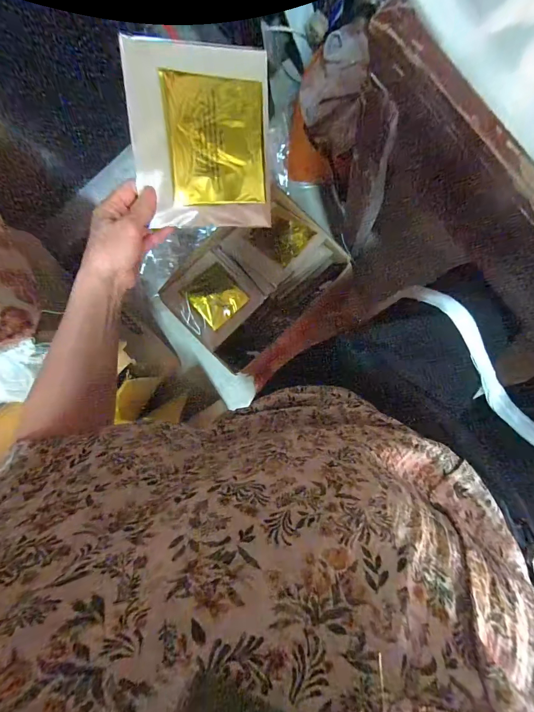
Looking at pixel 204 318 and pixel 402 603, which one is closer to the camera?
pixel 402 603

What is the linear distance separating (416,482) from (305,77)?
0.978 m

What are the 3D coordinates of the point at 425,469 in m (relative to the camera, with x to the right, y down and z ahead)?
(0.147, 0.105, 0.302)

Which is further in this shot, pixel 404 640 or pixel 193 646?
pixel 404 640

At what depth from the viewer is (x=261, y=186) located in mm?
427

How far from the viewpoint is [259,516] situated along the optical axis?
0.179m

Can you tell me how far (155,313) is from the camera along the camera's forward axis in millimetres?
1019

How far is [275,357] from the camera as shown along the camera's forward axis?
77.6 cm

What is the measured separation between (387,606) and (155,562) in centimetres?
10.9

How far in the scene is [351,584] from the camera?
15.7cm

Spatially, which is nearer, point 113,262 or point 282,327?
point 113,262

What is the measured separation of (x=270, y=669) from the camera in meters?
0.122

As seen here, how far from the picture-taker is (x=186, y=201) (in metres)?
0.415

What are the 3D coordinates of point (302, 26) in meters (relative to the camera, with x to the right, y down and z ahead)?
(0.088, -0.813, 0.803)

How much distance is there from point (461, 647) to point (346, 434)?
14.8cm

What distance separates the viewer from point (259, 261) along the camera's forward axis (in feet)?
2.500

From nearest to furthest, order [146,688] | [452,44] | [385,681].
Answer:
[146,688] < [385,681] < [452,44]

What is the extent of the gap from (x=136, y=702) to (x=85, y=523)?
9.6cm

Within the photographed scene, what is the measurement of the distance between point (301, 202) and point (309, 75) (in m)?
0.298

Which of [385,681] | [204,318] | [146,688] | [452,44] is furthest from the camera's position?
[204,318]

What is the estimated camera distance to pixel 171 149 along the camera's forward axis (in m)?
0.393

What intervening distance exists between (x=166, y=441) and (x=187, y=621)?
0.165m

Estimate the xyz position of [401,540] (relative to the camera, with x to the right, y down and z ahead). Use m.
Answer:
(0.075, 0.103, 0.182)
